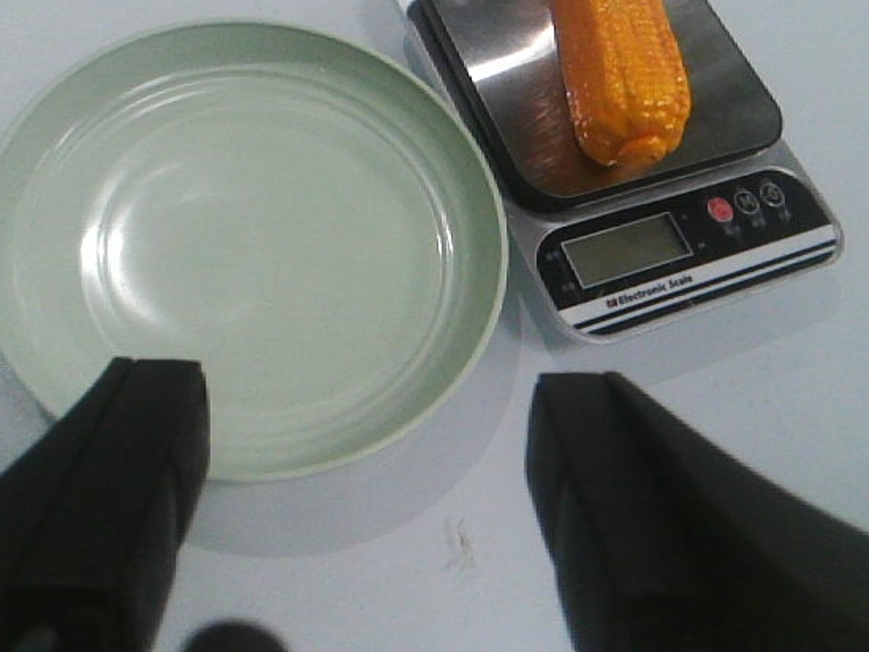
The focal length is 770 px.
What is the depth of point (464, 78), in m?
0.337
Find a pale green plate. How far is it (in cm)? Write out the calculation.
Position in the image: (244, 242)
Opposite edges: (3, 149), (483, 342)
Size in pixels = √((483 − 3)² + (342 − 149)²) = 517 px
Actual size ≈ 19.5 cm
Distance = focal length × actual size ÷ size in pixels = 770 × 19.5 ÷ 517 = 29.0 cm
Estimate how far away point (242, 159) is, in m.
0.334
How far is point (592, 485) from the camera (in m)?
0.089
